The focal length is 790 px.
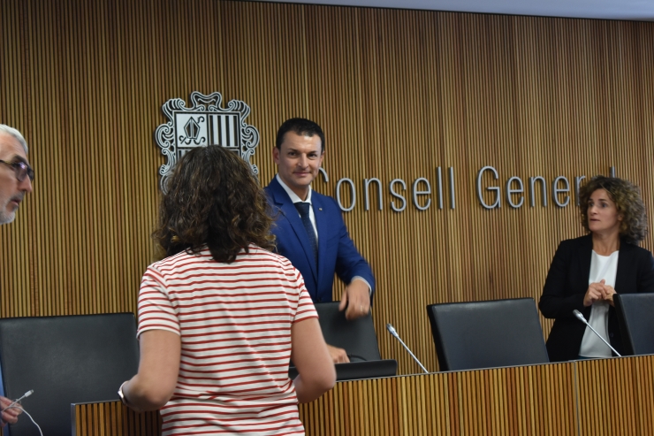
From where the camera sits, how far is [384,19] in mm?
5156

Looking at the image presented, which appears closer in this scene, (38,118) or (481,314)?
(481,314)

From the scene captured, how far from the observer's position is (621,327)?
3434 millimetres

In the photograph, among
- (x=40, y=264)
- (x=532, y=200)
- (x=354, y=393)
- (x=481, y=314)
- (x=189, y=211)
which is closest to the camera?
(x=189, y=211)

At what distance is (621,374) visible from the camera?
257 centimetres

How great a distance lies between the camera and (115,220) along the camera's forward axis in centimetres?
459

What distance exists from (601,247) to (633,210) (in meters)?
0.26

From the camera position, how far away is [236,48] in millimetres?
4844

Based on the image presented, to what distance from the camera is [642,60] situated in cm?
571

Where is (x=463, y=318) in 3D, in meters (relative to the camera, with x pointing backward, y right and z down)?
(-3.43, 0.60, 0.44)

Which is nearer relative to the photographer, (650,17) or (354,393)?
(354,393)

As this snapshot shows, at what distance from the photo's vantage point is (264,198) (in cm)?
198

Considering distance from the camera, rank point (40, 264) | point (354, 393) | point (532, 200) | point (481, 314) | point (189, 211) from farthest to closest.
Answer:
point (532, 200)
point (40, 264)
point (481, 314)
point (354, 393)
point (189, 211)

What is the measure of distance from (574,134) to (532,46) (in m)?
0.69

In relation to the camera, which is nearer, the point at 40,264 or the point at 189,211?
the point at 189,211

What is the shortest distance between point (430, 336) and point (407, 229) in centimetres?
72

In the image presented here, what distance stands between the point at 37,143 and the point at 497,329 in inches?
108

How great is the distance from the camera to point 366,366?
2303 mm

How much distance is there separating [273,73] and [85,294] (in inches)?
68.9

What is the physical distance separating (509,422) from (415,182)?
2876mm

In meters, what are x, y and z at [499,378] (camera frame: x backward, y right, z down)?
(-2.40, 0.53, 0.49)

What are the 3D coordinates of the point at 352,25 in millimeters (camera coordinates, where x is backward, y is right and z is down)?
(-5086, 163, -1246)

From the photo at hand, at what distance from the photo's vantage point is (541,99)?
216 inches
